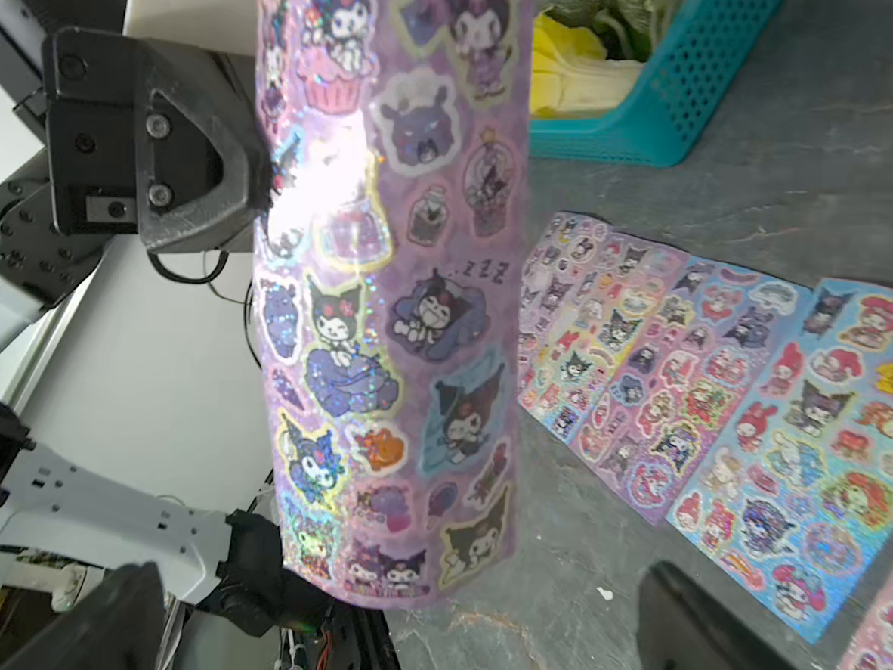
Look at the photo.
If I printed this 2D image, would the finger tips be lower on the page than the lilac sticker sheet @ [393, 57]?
yes
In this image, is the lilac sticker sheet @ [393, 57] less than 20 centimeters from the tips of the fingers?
yes
